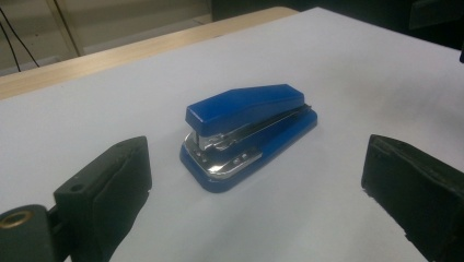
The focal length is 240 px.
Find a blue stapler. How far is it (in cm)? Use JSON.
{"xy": [248, 121], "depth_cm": 17.8}
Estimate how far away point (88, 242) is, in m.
0.060
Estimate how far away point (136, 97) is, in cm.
25.8
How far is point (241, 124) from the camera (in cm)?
17.4
